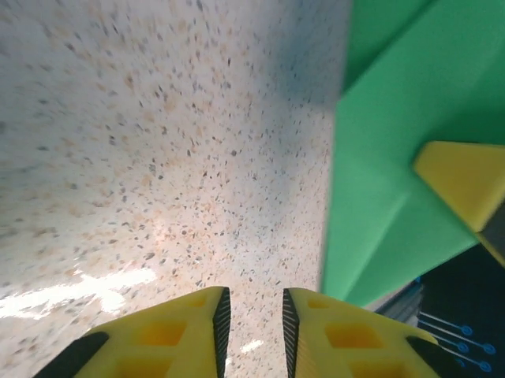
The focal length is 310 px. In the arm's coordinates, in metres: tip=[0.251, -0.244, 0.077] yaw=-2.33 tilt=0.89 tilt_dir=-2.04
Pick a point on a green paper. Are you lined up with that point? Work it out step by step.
Green paper: pixel (434, 87)
Going straight down, the gripper lands at: (137, 239)
Gap right in the picture ≈ 0.099 m
Gap up in the picture ≈ 0.067 m
Picture right, in the arm's axes = (cos(yaw), sin(yaw)) = (cos(-2.33), sin(-2.33)) = (-0.688, -0.725)
Picture up, in the arm's axes = (-sin(yaw), cos(yaw)) = (0.725, -0.688)
Move = gap right * picture right + gap up * picture up = 0.099 * (-0.688, -0.725) + 0.067 * (0.725, -0.688) = (-0.020, -0.118) m
Target = tip + move = (0.251, -0.244) + (-0.020, -0.118) = (0.231, -0.362) m
Length of the move = sqrt((-0.020)^2 + (-0.118)^2) = 0.120 m
Lined up (within 0.02 m)? 0.120 >= 0.02, so no
